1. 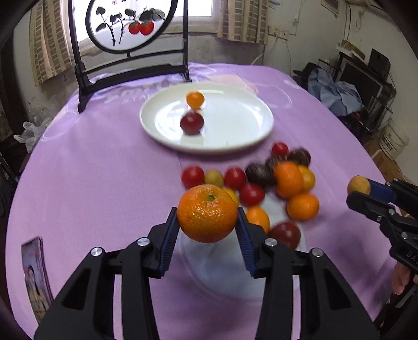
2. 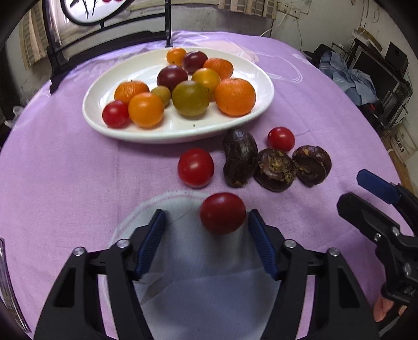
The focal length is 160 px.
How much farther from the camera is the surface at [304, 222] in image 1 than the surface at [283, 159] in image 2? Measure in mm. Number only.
52

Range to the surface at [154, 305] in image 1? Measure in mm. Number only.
121

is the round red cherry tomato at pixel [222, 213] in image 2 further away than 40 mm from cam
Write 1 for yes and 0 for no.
1

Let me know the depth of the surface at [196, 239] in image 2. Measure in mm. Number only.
115

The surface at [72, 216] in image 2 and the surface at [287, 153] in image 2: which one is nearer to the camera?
surface at [72, 216] in image 2

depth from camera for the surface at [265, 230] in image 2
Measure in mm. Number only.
88

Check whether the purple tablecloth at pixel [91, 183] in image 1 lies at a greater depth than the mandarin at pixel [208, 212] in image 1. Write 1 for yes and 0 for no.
1

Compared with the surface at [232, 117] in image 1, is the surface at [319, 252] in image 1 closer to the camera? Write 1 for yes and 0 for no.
1

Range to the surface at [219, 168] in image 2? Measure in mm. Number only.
146

